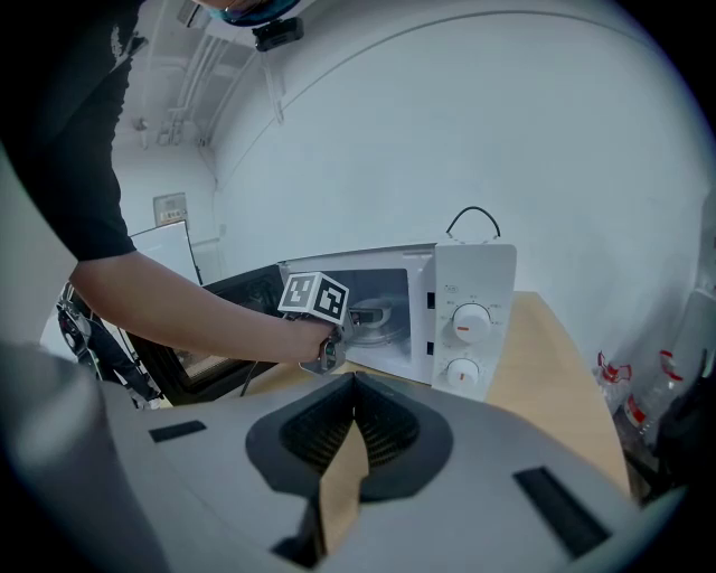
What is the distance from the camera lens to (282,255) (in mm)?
1269

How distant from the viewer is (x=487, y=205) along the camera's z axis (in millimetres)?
501

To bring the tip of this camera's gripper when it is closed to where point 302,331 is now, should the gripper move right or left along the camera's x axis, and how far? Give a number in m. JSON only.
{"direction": "left", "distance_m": 0.072}

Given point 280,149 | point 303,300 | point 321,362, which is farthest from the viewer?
point 280,149

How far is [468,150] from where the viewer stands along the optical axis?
0.46m

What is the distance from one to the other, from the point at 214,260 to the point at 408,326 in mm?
2616

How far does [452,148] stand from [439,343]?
0.72m

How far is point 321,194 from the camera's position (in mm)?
879

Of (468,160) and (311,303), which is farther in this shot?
(468,160)

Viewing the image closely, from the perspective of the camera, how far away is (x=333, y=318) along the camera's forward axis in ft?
0.80

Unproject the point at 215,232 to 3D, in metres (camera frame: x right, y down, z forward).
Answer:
(-1.953, -0.772, 1.849)

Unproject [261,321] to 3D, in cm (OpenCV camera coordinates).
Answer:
(-12.1, 4.2, 19.3)

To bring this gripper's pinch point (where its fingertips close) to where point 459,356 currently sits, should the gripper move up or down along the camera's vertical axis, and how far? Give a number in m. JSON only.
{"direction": "down", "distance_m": 0.026}

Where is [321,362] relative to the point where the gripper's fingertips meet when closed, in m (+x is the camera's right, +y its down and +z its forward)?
(-0.055, 0.072, 0.164)

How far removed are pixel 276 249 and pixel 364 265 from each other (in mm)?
1265

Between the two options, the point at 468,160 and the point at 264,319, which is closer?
the point at 264,319

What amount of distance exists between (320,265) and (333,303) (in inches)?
3.40

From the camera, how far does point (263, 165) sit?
1.06m

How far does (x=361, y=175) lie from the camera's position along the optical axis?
72.0 centimetres

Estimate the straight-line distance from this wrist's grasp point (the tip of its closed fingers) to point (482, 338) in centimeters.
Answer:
13.4

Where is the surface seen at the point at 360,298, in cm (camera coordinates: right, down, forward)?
(1.0, 3.5, 59.9)

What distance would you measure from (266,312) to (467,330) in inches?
14.61

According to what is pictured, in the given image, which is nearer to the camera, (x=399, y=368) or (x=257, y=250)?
(x=399, y=368)

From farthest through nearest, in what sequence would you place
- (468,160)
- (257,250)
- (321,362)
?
(257,250) > (468,160) > (321,362)

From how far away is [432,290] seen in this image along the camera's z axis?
0.20 metres

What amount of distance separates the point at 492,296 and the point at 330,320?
0.659 feet

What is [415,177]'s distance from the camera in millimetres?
603
